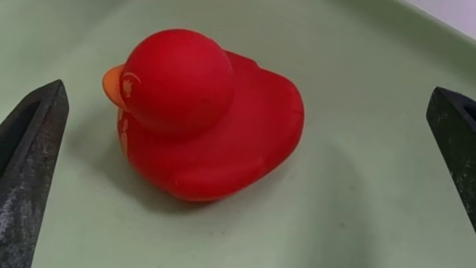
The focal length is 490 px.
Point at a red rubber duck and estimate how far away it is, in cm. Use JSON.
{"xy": [212, 111], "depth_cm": 11.5}
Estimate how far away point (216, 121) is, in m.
0.12
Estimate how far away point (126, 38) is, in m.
0.17
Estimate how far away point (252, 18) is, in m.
0.18
